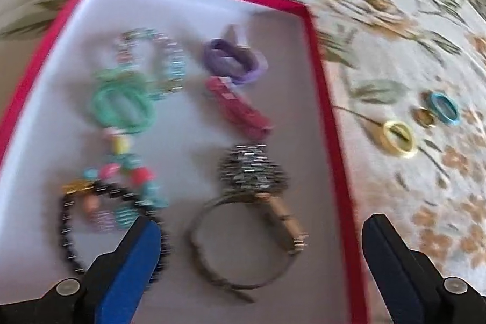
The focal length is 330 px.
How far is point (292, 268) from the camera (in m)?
0.18
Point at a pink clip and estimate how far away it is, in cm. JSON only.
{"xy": [254, 125], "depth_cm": 22.4}
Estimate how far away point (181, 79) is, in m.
0.24
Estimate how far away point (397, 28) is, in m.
0.39
